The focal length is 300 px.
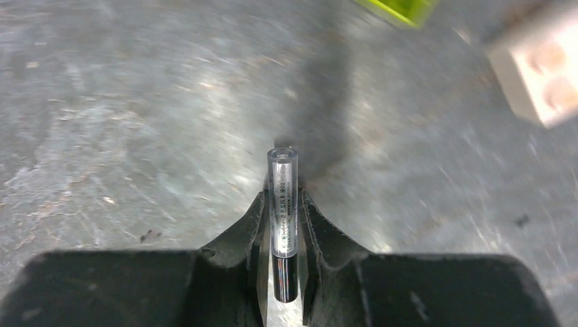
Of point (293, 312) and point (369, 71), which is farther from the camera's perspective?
point (293, 312)

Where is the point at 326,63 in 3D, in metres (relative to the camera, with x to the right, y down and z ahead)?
(0.017, -0.043, 0.124)

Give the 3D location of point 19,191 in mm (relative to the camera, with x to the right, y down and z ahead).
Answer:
(-153, 16, 166)

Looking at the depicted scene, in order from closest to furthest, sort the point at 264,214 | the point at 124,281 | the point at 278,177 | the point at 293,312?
the point at 124,281
the point at 264,214
the point at 278,177
the point at 293,312

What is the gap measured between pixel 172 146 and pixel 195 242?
0.06 meters

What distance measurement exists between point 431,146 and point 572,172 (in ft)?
0.22

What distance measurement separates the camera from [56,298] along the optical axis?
3.1 centimetres

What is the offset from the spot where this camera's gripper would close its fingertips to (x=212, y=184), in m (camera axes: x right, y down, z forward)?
(-0.038, -0.006, 0.004)

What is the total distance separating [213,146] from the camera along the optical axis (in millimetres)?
144

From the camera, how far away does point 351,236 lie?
0.525 feet

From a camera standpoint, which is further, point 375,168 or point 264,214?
point 375,168

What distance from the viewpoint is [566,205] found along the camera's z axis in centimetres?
14.2

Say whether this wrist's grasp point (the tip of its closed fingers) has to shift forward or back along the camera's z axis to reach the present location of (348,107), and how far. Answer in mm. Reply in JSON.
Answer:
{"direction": "back", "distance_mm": 19}

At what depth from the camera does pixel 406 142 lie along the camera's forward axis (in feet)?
0.45

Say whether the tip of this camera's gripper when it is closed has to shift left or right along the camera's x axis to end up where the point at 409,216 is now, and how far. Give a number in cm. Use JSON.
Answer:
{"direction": "right", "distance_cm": 6.4}

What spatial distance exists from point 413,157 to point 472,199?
1.55 inches

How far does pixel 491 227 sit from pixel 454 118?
0.213 feet

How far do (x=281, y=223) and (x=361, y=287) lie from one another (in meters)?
0.11

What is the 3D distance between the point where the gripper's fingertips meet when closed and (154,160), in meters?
0.07

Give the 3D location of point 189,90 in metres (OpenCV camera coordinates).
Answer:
(-0.044, -0.034, 0.134)

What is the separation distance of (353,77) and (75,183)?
15.6cm

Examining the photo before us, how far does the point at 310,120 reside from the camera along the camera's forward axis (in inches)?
5.31

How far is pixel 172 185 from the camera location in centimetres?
15.6

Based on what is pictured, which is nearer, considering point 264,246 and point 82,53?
point 264,246

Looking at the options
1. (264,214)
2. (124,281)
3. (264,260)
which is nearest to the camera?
(124,281)

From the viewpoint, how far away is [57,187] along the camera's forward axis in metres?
0.16

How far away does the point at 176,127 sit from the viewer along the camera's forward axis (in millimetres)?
142
